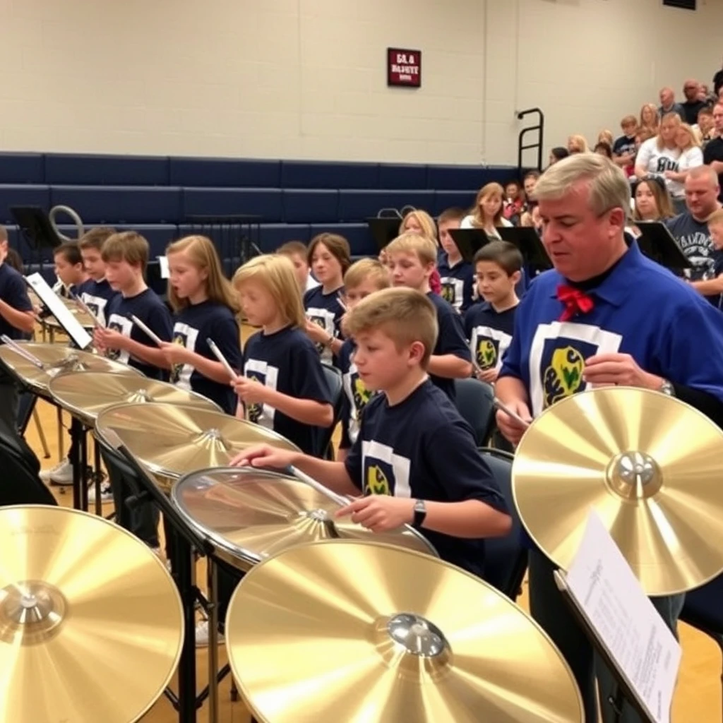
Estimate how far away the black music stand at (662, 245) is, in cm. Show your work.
Opposite edges: (642, 222), (678, 275)
Physical span ≈ 30.6 cm
Span in the image = √((678 − 642)² + (275 − 222)²) = 64 px
Focal length ≈ 840 px
Depth = focal length × physical span ÷ span in the image = 840 × 30.6 ÷ 64 = 401.6 cm
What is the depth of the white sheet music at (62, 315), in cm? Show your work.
Opposite edges: (31, 274), (88, 346)
Physical span ≈ 28.9 cm
Span in the image = √((88 − 31)² + (346 − 274)²) = 92 px
Depth = focal length × physical span ÷ span in the image = 840 × 28.9 ÷ 92 = 263.9 cm
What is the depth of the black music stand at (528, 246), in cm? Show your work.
Opposite edges: (510, 226), (547, 269)
Physical span ≈ 33.7 cm
Span in the image = √((547 − 510)² + (269 − 226)²) = 57 px
Depth = focal length × physical span ÷ span in the image = 840 × 33.7 ÷ 57 = 496.6 cm
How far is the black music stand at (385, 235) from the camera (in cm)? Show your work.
Opposite edges: (379, 217), (379, 251)
Physical span ≈ 24.0 cm
Span in the image = 251 − 217 = 34 px
Depth = focal length × physical span ÷ span in the image = 840 × 24.0 ÷ 34 = 592.9 cm
